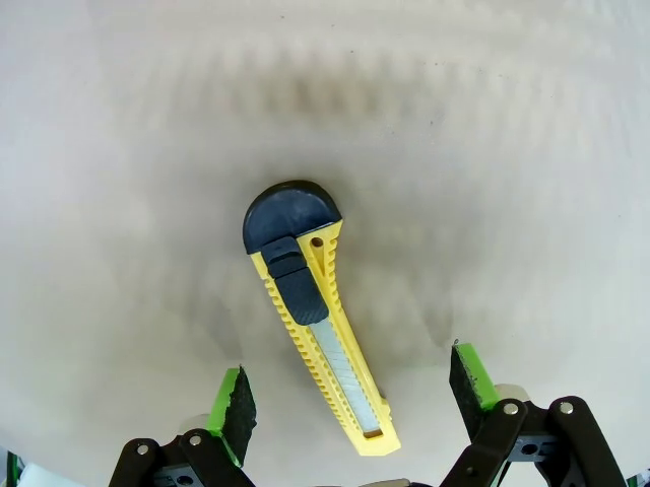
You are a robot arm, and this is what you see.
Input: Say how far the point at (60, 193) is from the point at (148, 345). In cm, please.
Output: 8.4 centimeters
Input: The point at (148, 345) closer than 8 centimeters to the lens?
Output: No
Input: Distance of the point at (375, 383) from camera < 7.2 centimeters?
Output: No
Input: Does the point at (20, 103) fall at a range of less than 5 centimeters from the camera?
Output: No
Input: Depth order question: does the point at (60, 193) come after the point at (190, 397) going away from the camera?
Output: No
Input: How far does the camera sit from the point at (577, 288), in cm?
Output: 14.4 centimeters
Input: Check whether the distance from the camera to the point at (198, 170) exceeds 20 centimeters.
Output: No
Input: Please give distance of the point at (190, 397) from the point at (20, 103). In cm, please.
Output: 17.0 centimeters
